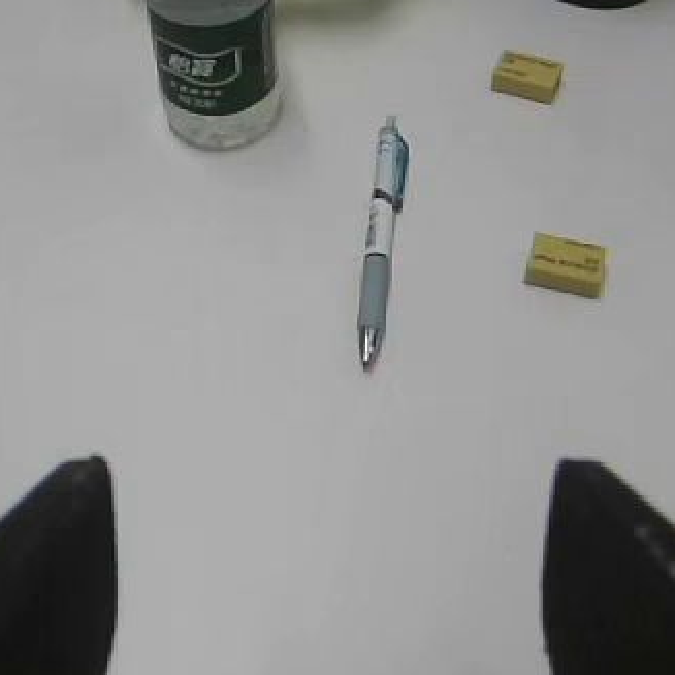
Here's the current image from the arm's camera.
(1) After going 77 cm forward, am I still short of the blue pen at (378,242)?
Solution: no
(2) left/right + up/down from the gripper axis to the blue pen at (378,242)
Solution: 2.8 cm to the right, 7.8 cm down
